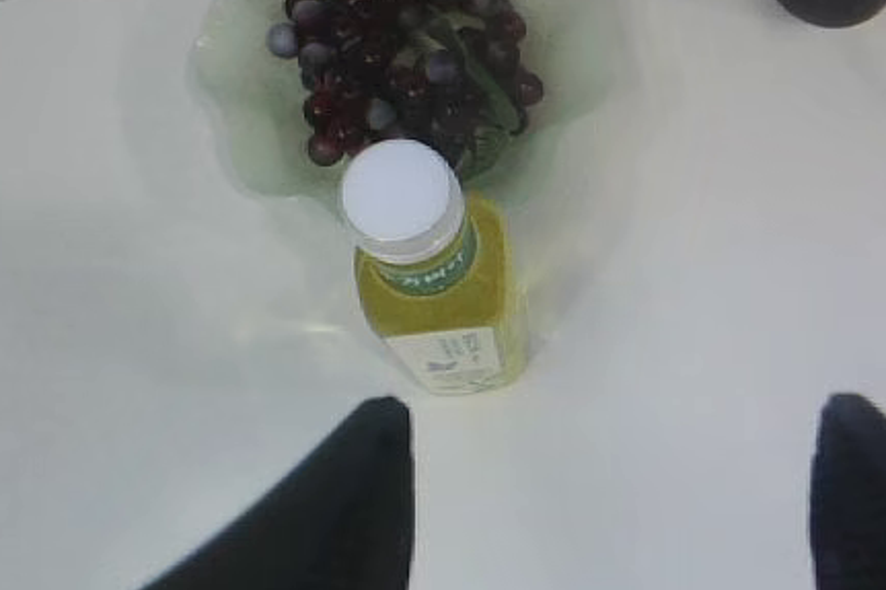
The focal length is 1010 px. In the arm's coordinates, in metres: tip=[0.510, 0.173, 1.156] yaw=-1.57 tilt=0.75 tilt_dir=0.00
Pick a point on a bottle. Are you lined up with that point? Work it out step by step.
Bottle: pixel (436, 288)
Going straight down, the gripper lands at: (597, 573)
Error right in the image ≈ -0.063 m
Error up in the image ≈ 0.095 m
Image right, in the arm's axes = (cos(yaw), sin(yaw)) = (cos(-1.57), sin(-1.57)) = (0.001, -1.000)
Image up, in the arm's axes = (-sin(yaw), cos(yaw)) = (1.000, 0.001)
Move = error right × image right + error up × image up = -0.063 × (0.001, -1.000) + 0.095 × (1.000, 0.001) = (0.095, 0.063) m
Target = tip + move = (0.510, 0.173) + (0.095, 0.063) = (0.605, 0.236) m
Distance to move = √(0.095² + 0.063²) = 0.114 m
Lined up (within 0.02 m)? 0.114 ≥ 0.02, so no
